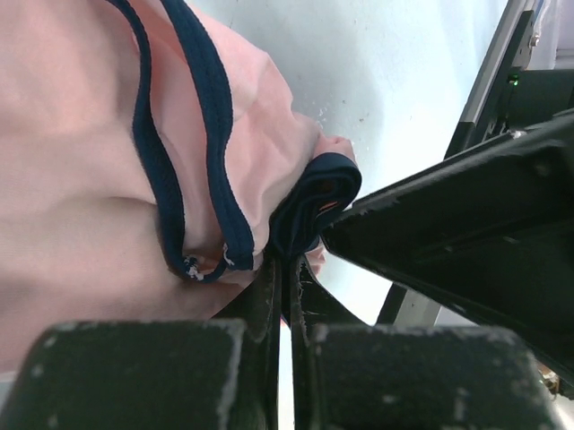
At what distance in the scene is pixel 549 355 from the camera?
0.316 ft

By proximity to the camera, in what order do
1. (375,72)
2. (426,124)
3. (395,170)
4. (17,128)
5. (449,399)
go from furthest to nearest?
(426,124)
(395,170)
(375,72)
(17,128)
(449,399)

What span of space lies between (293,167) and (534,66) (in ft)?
1.645

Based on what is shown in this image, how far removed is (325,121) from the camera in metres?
0.163

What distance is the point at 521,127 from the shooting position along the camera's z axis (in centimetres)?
36.4

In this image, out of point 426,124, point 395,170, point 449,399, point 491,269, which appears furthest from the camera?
point 426,124

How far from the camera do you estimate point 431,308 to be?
369mm

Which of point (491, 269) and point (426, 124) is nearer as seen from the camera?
point (491, 269)

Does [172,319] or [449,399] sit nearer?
[449,399]

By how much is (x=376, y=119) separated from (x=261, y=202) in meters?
0.115

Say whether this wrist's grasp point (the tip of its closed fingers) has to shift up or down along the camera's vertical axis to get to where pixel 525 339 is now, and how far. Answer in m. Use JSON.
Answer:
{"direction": "down", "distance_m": 0.017}

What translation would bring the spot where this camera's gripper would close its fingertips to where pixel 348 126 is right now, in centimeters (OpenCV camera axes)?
(3.2, -6.4, 2.9)

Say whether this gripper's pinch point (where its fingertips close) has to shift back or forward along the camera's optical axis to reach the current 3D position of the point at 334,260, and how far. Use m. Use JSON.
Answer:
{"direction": "forward", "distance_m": 0.050}

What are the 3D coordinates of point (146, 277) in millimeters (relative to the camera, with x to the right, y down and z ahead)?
(-46, 19, 111)

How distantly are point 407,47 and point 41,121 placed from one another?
196 mm

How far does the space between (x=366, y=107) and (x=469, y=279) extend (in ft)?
0.368

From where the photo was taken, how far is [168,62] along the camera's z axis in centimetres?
9.3

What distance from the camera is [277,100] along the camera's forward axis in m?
0.116

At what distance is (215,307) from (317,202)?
0.181 ft

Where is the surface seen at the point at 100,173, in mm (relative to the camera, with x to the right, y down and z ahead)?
(-51, -12, 93)

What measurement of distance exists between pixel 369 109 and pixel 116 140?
0.137 meters

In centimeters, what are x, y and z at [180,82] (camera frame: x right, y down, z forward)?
(-3.0, -3.7, 9.4)

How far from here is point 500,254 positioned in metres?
0.102

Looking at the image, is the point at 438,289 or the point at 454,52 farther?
the point at 454,52

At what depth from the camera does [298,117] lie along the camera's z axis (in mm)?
124

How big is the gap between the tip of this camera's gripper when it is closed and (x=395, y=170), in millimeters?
122

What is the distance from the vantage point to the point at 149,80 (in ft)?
0.303
